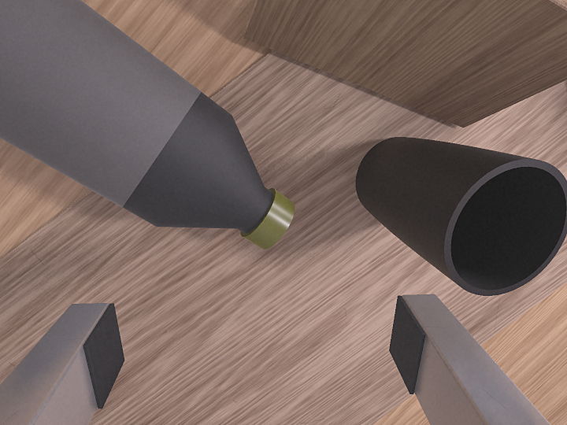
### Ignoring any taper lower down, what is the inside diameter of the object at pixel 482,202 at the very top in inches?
Roughly 2.1 in.

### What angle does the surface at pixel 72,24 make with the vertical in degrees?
Roughly 42 degrees.

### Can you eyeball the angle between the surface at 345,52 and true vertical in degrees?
Roughly 29 degrees.

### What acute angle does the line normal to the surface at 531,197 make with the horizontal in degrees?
Roughly 0 degrees.

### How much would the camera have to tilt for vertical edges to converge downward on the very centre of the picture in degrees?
Roughly 23 degrees.

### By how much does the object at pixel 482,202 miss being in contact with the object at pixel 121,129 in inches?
Roughly 1.8 in.

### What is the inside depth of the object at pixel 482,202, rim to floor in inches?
Roughly 3.4 in.

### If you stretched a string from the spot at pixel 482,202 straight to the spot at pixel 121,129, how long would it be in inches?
Roughly 7.1 in.

